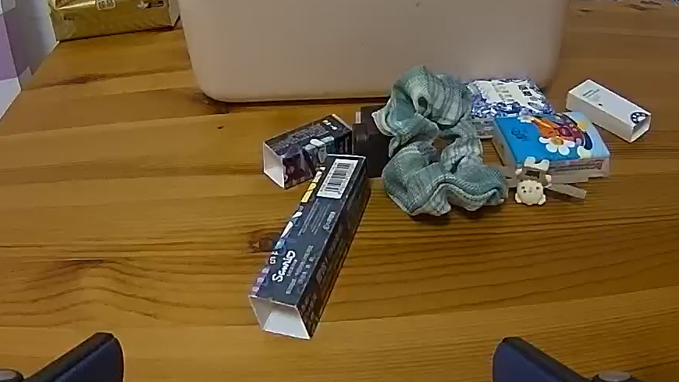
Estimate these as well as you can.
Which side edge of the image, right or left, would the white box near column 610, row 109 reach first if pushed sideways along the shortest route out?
right
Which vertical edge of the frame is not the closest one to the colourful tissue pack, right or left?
left
